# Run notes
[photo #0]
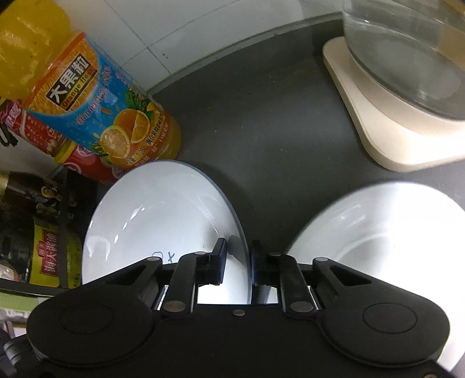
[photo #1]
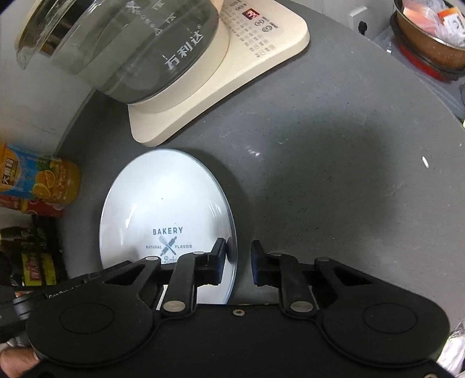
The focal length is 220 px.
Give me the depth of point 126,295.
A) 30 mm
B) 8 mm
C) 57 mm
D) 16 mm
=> C
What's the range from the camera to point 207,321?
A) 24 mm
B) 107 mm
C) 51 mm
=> C
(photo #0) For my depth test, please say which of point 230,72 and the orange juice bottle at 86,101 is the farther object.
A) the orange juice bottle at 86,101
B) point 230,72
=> B
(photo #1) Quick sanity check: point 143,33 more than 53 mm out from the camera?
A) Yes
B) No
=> A
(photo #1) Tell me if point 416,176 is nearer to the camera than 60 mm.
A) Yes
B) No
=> B
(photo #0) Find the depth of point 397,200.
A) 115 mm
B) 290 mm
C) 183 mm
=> A
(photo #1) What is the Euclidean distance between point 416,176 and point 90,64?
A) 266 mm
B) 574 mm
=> A
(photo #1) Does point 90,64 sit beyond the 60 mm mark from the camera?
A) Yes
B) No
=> A
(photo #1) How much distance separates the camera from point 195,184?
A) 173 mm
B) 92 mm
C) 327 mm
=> A
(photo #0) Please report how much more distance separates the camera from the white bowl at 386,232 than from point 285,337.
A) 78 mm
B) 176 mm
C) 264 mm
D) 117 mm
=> A
